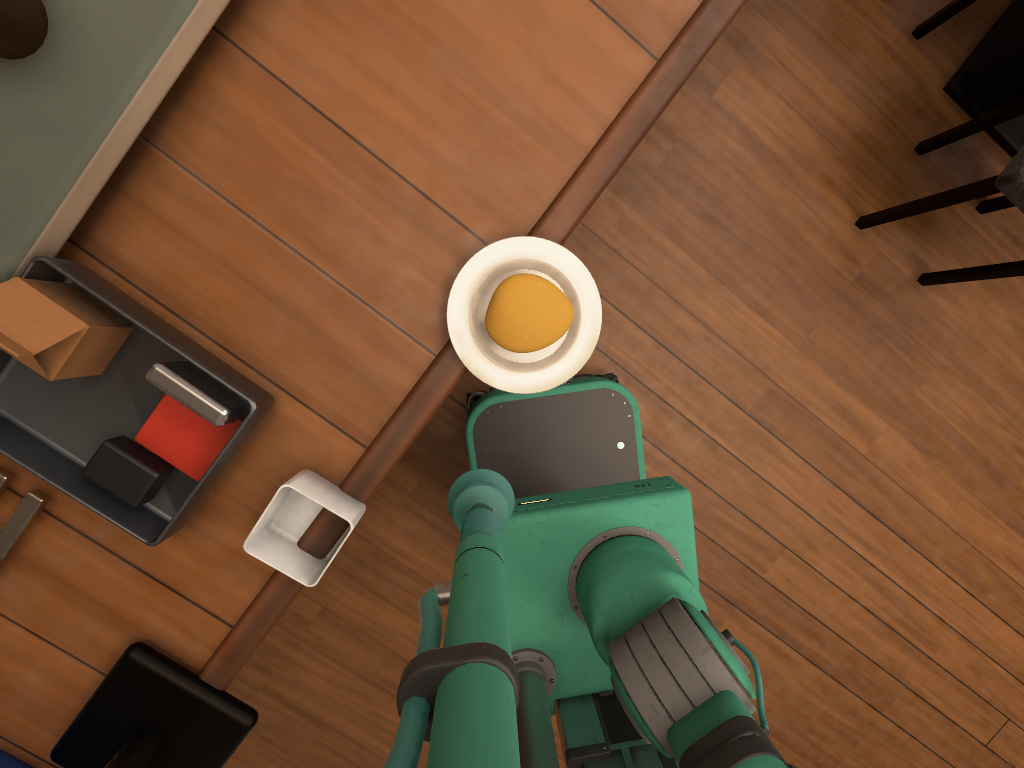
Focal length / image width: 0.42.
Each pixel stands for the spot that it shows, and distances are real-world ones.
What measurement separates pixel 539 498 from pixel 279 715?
1.580m

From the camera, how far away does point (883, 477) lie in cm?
162.9

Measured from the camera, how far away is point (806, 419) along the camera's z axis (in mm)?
1586

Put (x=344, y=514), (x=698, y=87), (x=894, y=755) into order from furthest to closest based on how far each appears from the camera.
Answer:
(x=894, y=755)
(x=698, y=87)
(x=344, y=514)

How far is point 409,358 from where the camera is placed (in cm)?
53.9

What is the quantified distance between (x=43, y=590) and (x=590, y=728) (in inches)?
28.04

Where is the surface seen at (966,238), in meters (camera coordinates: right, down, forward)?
(1.538, -0.492, 1.546)

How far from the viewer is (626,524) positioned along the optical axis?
656 millimetres

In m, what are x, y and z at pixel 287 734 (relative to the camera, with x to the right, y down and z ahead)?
(-0.788, 1.231, 1.603)

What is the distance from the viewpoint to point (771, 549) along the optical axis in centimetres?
163.5

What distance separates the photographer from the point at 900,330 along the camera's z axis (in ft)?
5.148

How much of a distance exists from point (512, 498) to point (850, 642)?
2139mm

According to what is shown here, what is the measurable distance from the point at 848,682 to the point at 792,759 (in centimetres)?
36.7

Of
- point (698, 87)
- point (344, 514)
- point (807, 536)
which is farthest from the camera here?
point (807, 536)

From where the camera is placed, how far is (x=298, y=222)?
51.4cm

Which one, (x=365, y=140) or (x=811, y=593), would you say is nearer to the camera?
(x=365, y=140)

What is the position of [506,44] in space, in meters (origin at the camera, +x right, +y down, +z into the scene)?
(-0.006, -0.376, 0.506)

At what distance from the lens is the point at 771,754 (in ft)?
1.200

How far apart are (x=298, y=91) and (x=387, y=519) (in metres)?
1.308

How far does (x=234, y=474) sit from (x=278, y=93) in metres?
0.433

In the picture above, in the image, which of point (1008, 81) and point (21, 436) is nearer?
point (21, 436)

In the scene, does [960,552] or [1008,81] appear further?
[960,552]

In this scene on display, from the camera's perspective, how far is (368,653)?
5.207 ft
